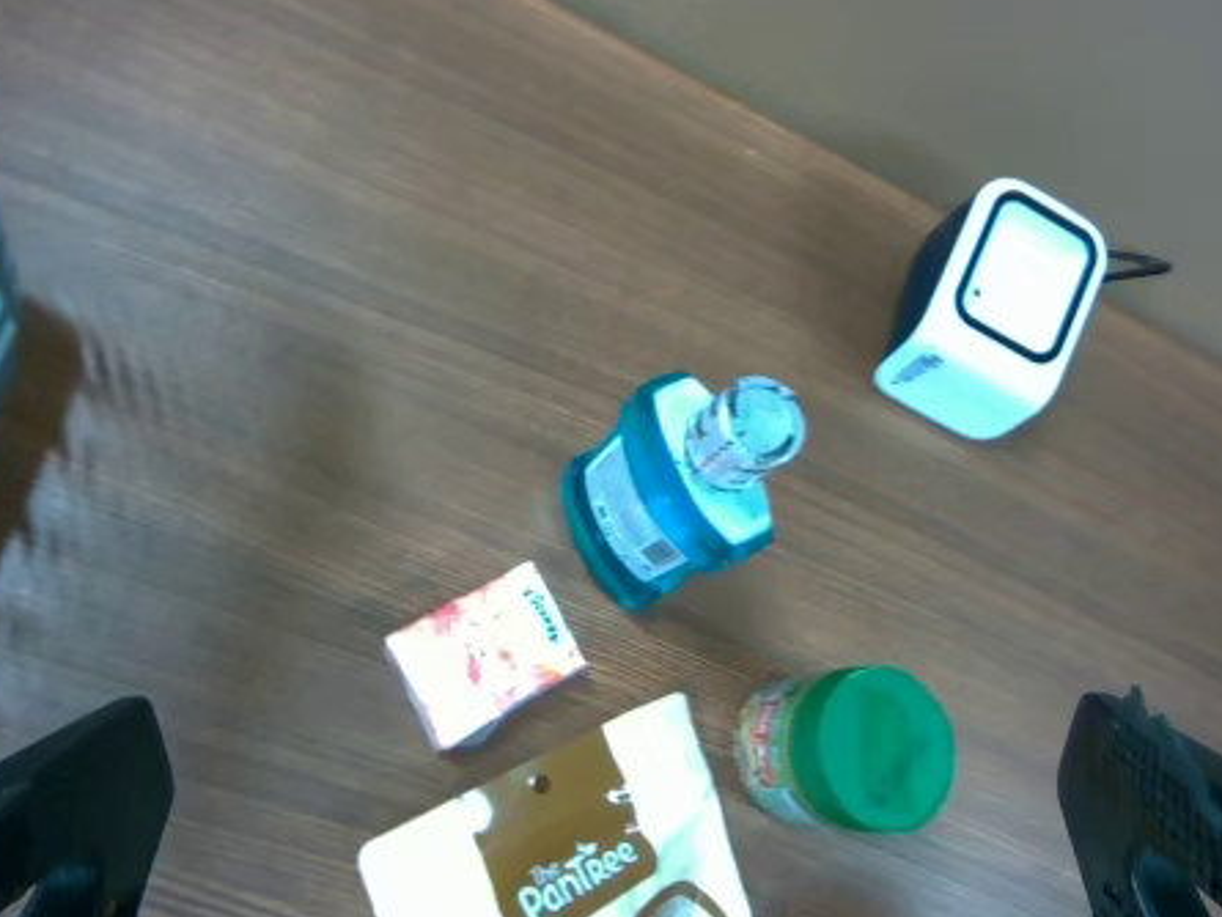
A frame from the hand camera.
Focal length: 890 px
If air were blown at the jar from the photo's middle outward, which way would the jar be pushed, right or left?

Right.

Using column numbers that increase to the right, is the column of the jar the bigger number compared with the blue mouthwash bottle at x=663, y=492?

Yes.

